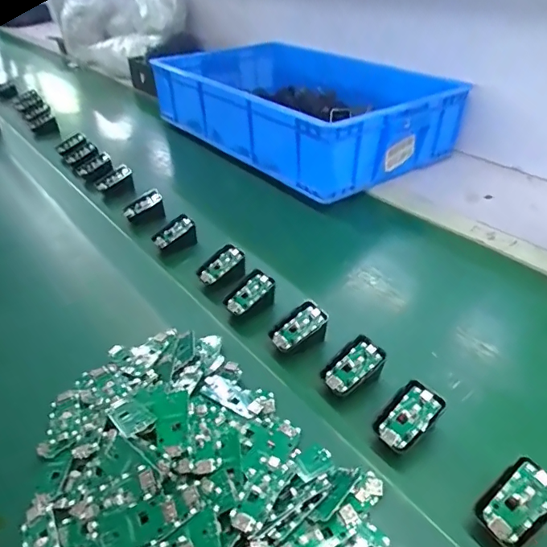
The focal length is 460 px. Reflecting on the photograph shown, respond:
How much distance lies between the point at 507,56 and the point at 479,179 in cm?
73.7

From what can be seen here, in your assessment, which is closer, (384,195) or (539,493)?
(539,493)

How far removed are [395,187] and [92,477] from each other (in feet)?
2.288

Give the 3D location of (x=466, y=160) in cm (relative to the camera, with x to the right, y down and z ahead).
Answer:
(40.4, -23.6, 95.1)

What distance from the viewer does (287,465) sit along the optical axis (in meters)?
0.397

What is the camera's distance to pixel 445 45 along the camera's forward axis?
1.346 m

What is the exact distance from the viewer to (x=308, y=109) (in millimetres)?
1072

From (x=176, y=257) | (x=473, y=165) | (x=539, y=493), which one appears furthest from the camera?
(x=473, y=165)

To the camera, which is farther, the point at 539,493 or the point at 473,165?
the point at 473,165

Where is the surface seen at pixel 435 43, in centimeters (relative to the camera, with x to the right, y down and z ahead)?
(47.5, -67.5, 133.4)

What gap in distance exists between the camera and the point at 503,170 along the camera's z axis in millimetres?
914

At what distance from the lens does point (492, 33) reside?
4.357 feet

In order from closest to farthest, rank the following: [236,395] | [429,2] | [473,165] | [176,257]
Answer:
[236,395] < [176,257] < [473,165] < [429,2]

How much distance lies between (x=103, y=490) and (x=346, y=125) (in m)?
0.606

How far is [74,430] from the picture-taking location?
45.1 cm

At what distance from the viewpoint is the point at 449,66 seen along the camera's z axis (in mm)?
1385

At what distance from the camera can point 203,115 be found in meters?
1.021

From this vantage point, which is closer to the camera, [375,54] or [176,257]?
[176,257]

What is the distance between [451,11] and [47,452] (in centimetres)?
145.0

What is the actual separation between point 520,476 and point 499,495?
0.080ft

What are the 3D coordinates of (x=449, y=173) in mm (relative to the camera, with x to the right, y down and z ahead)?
(354, -202, 918)

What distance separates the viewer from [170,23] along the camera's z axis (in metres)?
1.679

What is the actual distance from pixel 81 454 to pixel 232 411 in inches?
5.71
